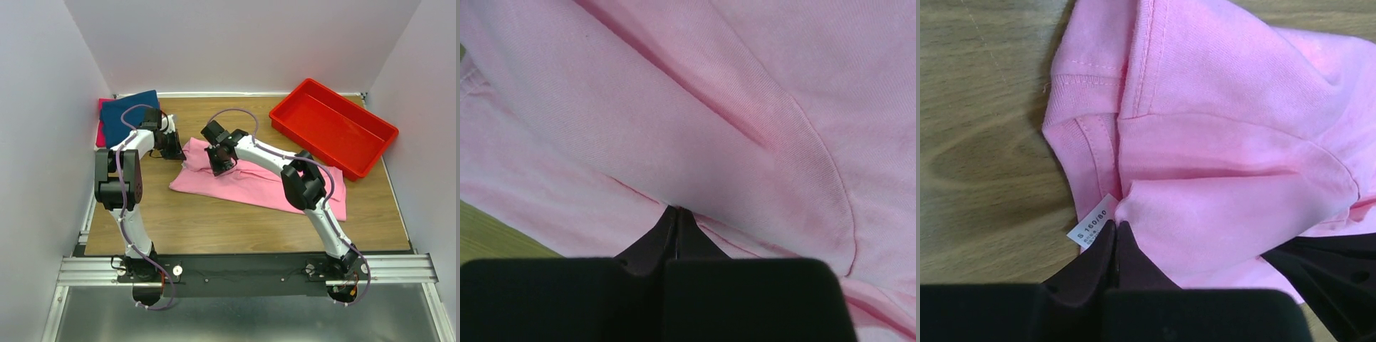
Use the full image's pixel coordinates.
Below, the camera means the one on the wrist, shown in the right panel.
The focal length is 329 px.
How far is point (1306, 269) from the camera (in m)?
0.20
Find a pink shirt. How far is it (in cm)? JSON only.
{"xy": [1221, 148], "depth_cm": 17.5}
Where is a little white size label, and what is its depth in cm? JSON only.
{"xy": [1091, 224], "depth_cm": 16.6}
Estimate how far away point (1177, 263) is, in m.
0.17
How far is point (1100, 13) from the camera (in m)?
0.12
